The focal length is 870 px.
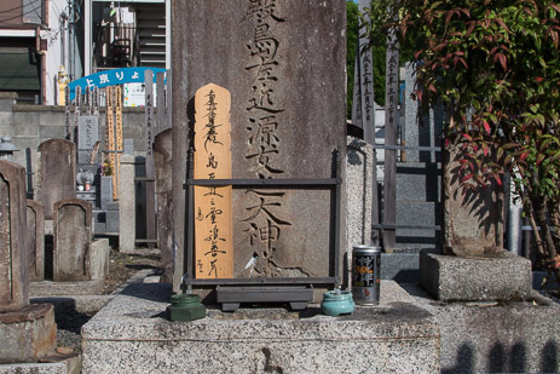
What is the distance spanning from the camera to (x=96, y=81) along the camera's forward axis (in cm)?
2257

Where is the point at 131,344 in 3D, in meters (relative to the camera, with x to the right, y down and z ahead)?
(-0.55, 0.58, 3.20)

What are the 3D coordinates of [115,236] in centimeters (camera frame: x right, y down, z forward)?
(-292, 88, 1529)

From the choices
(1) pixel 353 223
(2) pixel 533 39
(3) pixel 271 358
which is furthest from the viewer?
(2) pixel 533 39

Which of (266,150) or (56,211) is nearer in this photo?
(266,150)

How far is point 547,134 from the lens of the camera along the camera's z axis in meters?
6.27

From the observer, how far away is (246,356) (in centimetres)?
322

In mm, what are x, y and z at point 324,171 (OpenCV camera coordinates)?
(200, -70, 3881)

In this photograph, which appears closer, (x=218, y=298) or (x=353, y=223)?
(x=218, y=298)

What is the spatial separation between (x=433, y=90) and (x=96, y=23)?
2100cm

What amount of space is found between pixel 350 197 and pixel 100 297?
4802 mm

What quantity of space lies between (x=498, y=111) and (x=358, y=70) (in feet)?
12.9

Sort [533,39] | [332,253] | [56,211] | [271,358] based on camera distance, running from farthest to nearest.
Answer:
[56,211], [533,39], [332,253], [271,358]

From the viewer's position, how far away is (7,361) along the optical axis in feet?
21.7

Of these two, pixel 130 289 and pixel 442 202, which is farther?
pixel 442 202

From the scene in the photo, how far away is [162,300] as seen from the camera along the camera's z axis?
12.5ft

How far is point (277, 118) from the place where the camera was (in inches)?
152

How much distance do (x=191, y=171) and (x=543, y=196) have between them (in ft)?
12.8

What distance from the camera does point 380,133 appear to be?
18.1 m

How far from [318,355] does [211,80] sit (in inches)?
52.9

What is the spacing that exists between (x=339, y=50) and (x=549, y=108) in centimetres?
292

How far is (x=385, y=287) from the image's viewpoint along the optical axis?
13.8 ft

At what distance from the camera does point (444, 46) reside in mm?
6298
